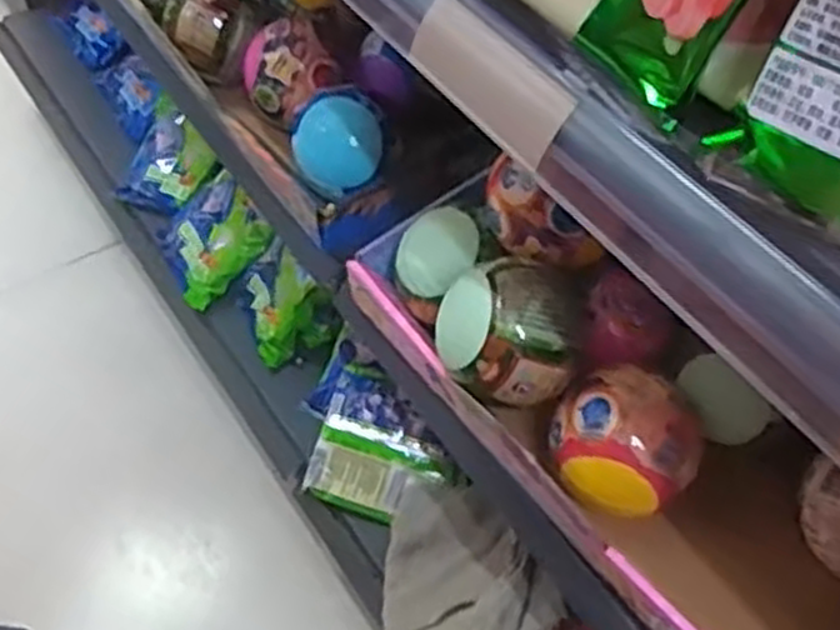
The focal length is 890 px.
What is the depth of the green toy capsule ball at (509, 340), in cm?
54.9
